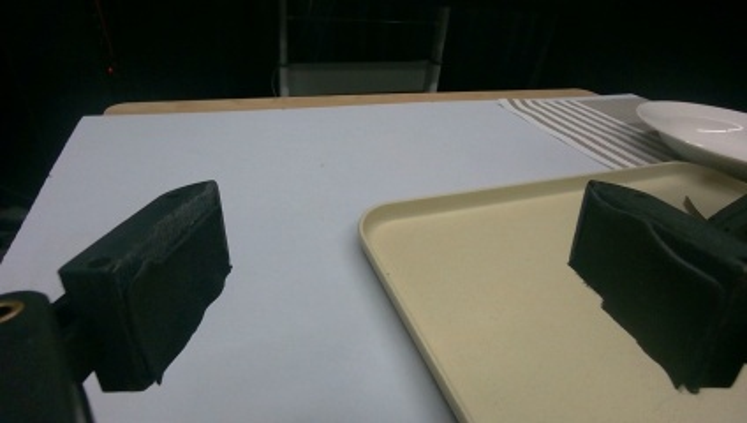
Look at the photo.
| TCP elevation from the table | 103mm |
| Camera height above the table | 166mm |
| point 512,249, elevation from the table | 0mm |
